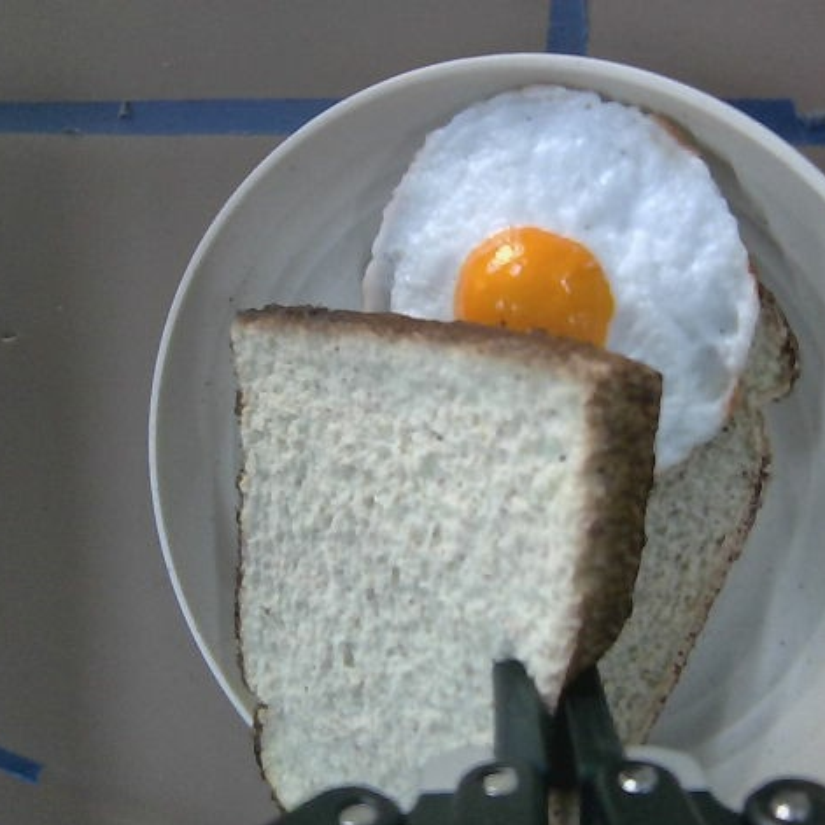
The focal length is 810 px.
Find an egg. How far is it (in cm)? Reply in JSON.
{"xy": [535, 282], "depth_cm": 17.3}
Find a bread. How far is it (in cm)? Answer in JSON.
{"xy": [428, 563], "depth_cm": 17.0}
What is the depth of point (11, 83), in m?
0.26
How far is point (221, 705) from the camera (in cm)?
26.8
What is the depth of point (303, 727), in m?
0.20
